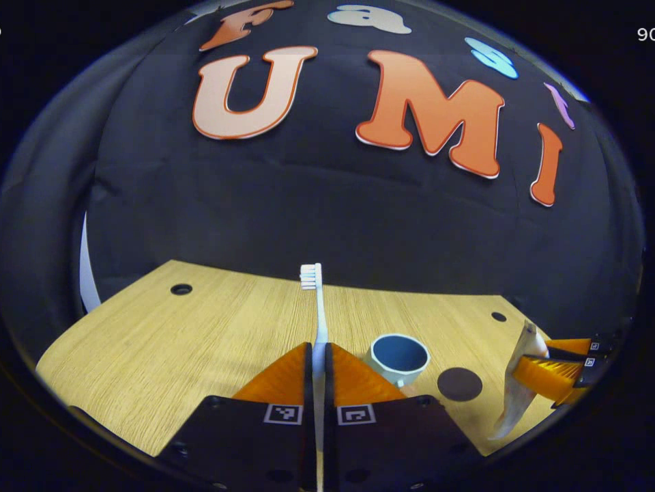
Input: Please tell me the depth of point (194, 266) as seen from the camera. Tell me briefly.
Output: About 58.5 centimetres from the camera.
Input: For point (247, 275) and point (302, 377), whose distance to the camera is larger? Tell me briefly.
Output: Farther: point (247, 275)
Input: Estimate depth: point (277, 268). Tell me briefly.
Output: Looks like 58.7 centimetres.
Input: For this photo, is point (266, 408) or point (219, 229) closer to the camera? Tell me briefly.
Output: The nearer one is point (266, 408).
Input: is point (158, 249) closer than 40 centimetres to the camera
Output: nope
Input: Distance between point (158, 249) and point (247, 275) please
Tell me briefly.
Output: Looks like 32.7 centimetres.
